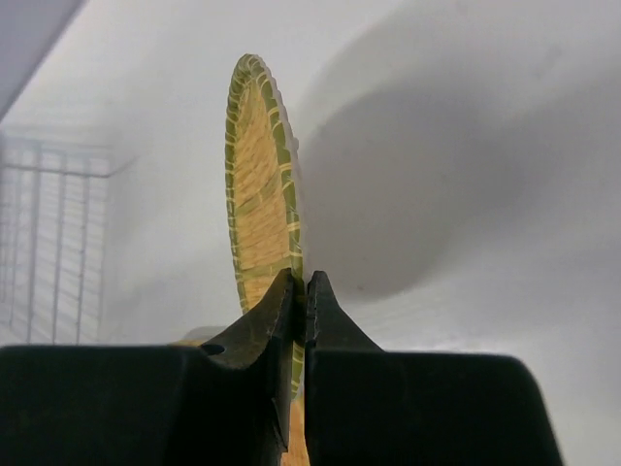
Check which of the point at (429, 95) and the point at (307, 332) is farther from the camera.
The point at (429, 95).
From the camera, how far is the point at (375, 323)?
27.1 cm.
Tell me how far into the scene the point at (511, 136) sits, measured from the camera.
22.1 cm.
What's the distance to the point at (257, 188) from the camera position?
22.5 cm.
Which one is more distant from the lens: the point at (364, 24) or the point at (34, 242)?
The point at (34, 242).
